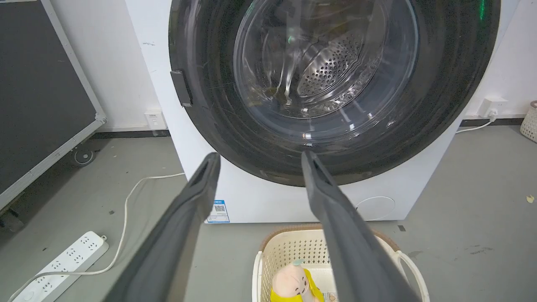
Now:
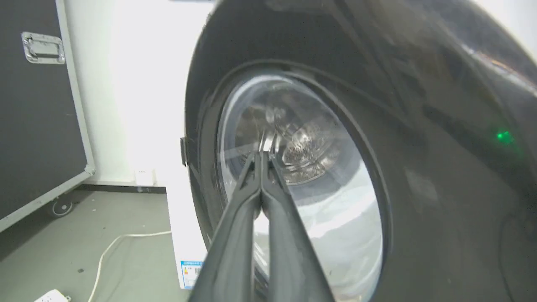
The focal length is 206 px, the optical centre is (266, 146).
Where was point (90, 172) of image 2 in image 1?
[102, 120]
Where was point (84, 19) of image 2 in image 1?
out of view
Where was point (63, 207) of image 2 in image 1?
[85, 156]
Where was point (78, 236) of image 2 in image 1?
[104, 182]
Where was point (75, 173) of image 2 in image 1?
[86, 123]
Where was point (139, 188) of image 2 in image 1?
[154, 132]
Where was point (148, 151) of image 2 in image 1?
[154, 93]
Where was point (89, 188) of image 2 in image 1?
[105, 136]
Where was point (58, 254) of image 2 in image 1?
[89, 199]
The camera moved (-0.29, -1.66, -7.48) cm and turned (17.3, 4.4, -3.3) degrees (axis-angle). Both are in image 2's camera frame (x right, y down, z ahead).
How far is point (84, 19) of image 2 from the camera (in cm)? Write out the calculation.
In image 1: out of view, so can't triangulate
Depth ≈ 81.9 cm
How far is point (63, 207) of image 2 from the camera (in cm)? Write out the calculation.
In image 1: (85, 156)
Lens distortion: too large to triangulate
Depth ≈ 91.5 cm
